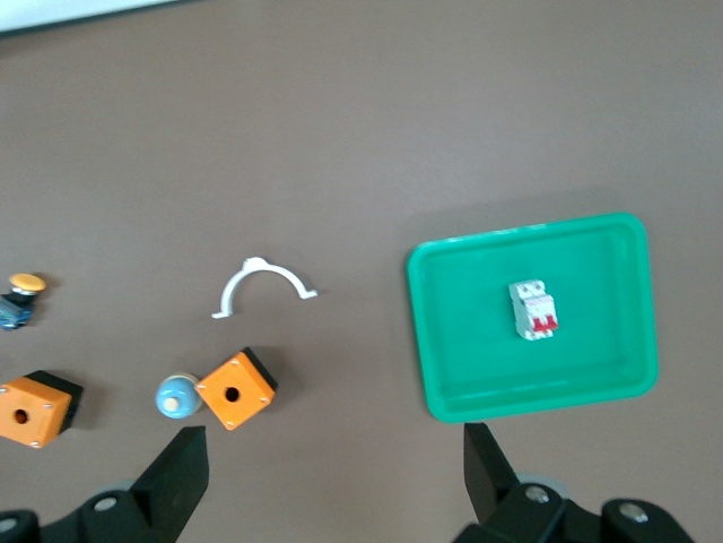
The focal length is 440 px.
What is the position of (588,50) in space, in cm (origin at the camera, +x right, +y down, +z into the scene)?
(31.1, -30.9, 60.1)

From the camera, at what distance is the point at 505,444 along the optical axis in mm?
659

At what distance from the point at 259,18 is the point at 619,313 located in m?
0.67

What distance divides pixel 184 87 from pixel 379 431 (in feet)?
1.89

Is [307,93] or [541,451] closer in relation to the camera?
[307,93]

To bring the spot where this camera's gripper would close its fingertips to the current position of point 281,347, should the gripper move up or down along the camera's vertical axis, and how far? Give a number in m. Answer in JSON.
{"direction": "down", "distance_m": 0.051}

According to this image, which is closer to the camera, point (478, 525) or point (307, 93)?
point (478, 525)

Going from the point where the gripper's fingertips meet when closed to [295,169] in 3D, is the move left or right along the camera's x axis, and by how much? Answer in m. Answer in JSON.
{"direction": "left", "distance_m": 0.087}

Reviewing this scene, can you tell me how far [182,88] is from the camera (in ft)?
2.02

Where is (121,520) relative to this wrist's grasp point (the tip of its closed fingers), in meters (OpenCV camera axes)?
(-0.043, -0.004, -0.067)

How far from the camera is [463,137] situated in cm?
61.6

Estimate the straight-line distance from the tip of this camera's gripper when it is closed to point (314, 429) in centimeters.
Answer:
53.2

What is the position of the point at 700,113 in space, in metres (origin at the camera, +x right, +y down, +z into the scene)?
(0.472, -0.223, 0.607)

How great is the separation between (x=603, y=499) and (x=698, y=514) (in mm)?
145

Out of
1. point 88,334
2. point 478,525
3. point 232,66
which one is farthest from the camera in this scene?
point 88,334

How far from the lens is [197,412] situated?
26.06 inches

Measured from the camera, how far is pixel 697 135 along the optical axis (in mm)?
610

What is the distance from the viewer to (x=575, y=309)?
63.6 centimetres

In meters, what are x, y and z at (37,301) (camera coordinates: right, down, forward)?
(-0.488, 0.042, 0.648)

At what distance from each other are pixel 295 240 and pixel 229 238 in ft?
0.31

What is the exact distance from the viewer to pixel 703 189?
2.023 ft

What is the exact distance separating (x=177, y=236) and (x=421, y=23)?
1.507ft

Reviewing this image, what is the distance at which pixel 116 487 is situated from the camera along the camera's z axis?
2.211 ft

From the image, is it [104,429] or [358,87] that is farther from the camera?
[104,429]

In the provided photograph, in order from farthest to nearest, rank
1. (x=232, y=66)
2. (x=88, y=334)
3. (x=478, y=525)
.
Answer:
(x=88, y=334) → (x=232, y=66) → (x=478, y=525)

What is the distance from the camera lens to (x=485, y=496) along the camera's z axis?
0.404 ft

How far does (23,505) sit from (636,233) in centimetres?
100.3
